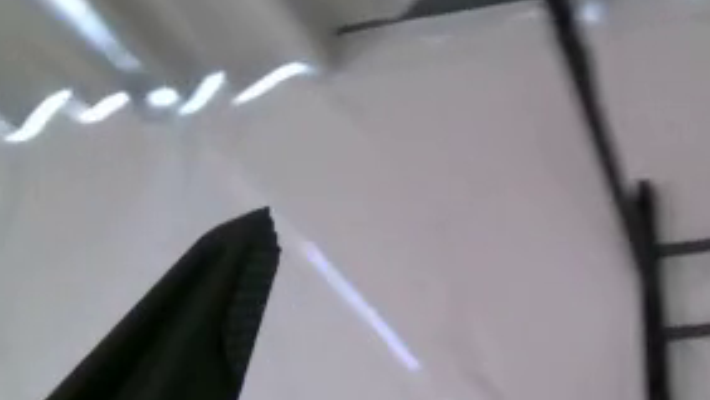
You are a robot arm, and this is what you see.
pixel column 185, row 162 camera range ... 178.1cm
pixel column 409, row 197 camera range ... 148.3cm
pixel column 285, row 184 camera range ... 163.0cm
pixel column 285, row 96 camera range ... 177.1cm
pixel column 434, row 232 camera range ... 141.5cm
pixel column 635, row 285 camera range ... 119.1cm
